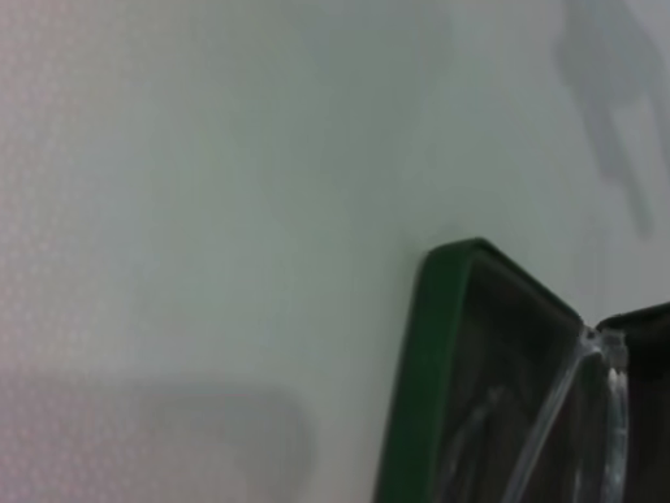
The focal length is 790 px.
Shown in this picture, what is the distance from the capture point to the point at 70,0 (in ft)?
0.462

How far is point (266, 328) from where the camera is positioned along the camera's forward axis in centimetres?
16.3

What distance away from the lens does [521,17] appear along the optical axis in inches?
10.31

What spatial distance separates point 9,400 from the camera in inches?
4.83

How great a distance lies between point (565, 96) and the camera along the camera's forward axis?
27.6 centimetres

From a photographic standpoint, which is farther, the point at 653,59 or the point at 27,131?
the point at 653,59

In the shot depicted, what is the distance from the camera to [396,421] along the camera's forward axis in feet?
0.603

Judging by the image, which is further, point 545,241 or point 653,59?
point 653,59

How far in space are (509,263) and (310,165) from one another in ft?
0.196

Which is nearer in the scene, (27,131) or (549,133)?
(27,131)

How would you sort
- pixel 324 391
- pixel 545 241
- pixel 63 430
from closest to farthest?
pixel 63 430 < pixel 324 391 < pixel 545 241

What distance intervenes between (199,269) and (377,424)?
0.191 ft

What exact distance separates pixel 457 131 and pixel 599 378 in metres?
0.078

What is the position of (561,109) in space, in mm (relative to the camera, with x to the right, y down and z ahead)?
(78, -49, 272)

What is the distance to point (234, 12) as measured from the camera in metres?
0.171

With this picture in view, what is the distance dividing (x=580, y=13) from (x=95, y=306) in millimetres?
230

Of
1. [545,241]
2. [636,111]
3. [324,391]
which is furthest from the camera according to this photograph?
[636,111]

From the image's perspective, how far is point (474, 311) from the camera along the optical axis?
0.195 m

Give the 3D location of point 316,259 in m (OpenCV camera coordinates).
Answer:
(-0.004, 0.002, 0.176)

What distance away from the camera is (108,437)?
132mm

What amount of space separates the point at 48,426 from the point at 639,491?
144 millimetres

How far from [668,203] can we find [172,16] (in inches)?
9.44

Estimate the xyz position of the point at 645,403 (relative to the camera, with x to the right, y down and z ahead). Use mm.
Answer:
(81, 40, 207)
